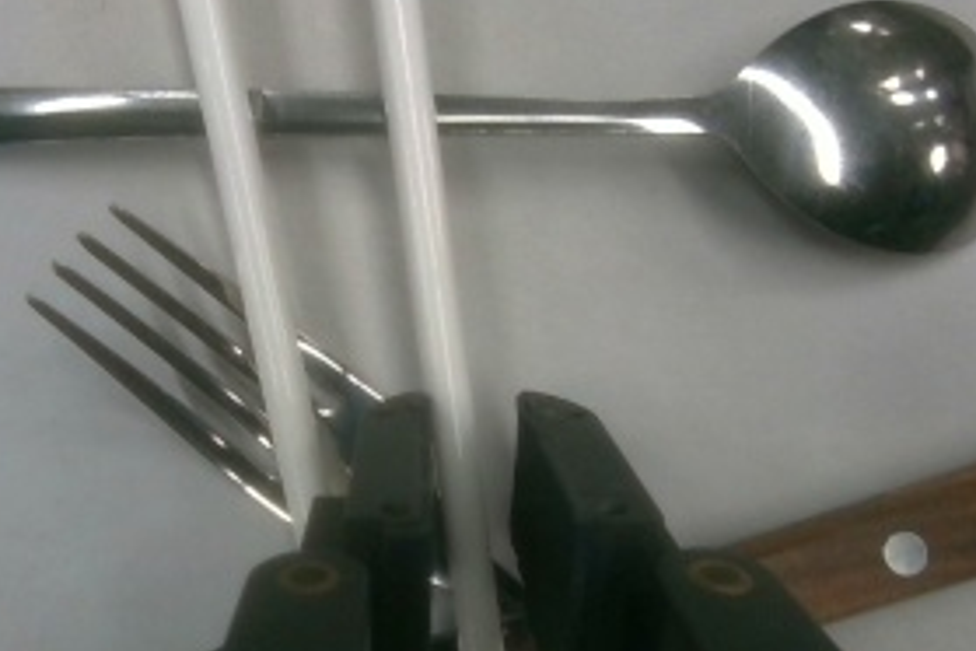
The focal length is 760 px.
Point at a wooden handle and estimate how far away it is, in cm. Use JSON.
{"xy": [956, 509], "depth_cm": 10.6}
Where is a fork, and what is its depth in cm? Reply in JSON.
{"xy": [159, 344], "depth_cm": 11.8}
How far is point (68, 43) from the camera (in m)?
0.12
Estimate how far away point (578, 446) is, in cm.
8.3
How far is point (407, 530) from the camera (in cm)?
7.0
